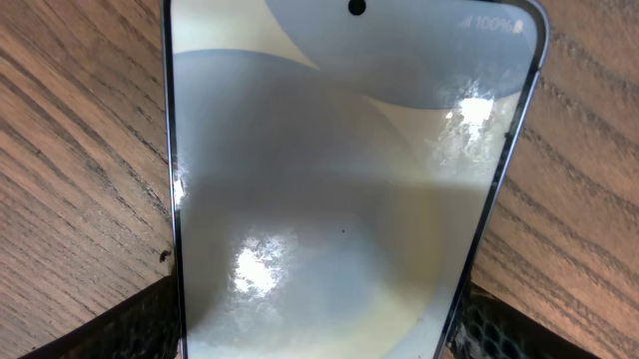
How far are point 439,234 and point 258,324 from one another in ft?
0.192

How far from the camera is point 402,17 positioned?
0.067 meters

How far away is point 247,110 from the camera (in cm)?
7.5

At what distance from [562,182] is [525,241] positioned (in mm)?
18

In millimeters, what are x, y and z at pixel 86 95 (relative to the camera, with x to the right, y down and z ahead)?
(-56, -20, 76)

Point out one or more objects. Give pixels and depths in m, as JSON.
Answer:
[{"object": "phone", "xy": [329, 179], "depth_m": 0.081}]

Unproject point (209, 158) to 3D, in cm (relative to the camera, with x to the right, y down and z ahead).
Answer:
(-2.7, -0.5, 8.0)

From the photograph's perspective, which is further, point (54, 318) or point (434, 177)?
point (54, 318)

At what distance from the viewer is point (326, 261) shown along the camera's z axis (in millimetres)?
89

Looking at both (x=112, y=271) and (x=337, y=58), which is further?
(x=112, y=271)

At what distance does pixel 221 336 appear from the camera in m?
0.098

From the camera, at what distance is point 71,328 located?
0.338 feet

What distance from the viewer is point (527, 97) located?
0.074 metres

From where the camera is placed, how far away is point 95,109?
7.7 cm

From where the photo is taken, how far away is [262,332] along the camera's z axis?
9.7 centimetres

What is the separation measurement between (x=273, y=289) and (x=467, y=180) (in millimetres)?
60
